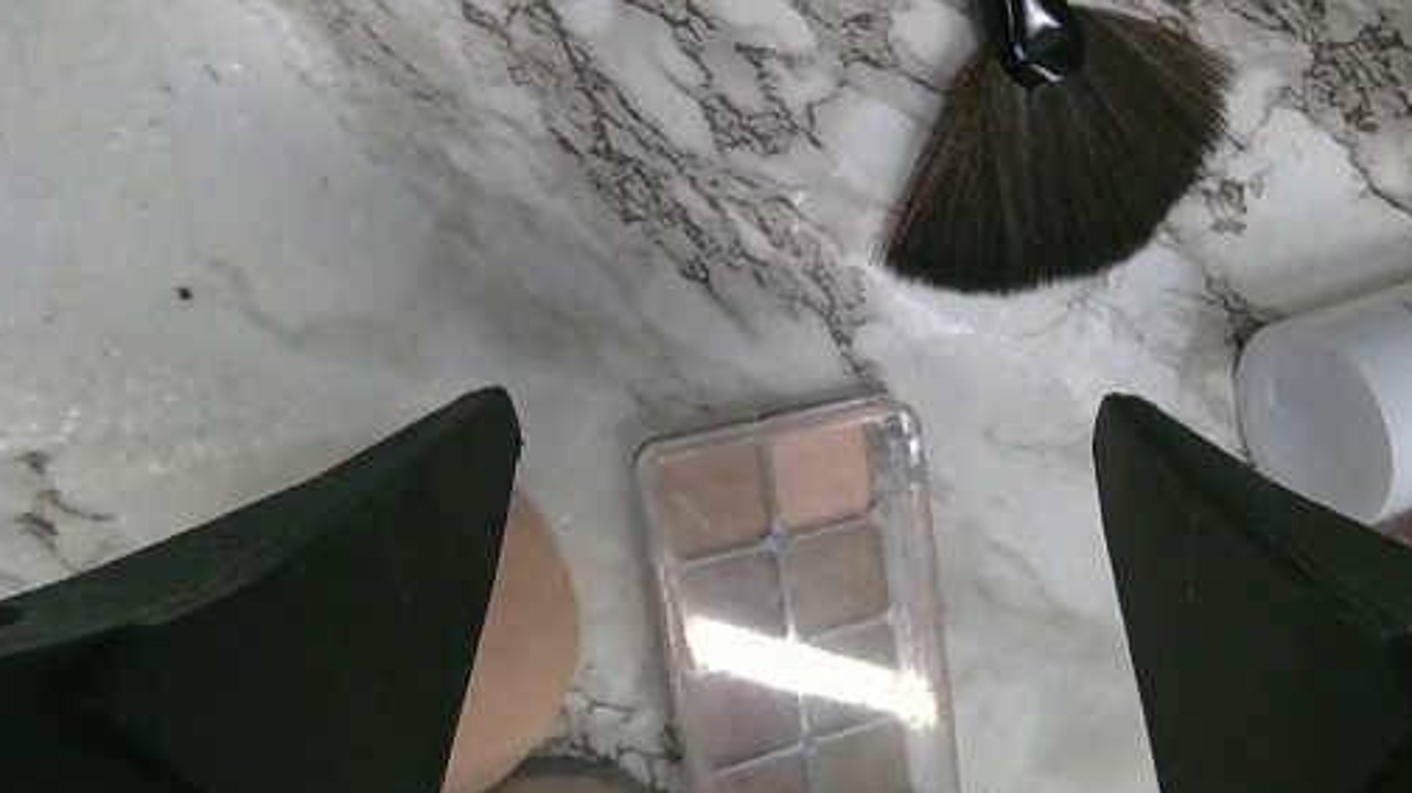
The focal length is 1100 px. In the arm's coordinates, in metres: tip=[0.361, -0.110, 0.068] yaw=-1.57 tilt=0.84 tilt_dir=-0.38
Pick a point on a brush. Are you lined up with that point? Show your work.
Brush: at (1082, 119)
Spot straight below the gripper: (701, 354)
Offset right in the image ≈ 0.070 m
Offset up in the image ≈ 0.042 m
Image right, in the arm's axes = (cos(yaw), sin(yaw)) = (cos(-1.57), sin(-1.57)) = (0.001, -1.000)
Image up, in the arm's axes = (-sin(yaw), cos(yaw)) = (1.000, 0.001)
Move = offset right × image right + offset up × image up = 0.070 × (0.001, -1.000) + 0.042 × (1.000, 0.001) = (0.042, -0.070) m
Target = tip + move = (0.361, -0.110) + (0.042, -0.070) = (0.403, -0.180) m
Length of the move = √(0.042² + (-0.070)²) = 0.082 m
Lined up (within 0.02 m)? 0.082 ≥ 0.02, so no
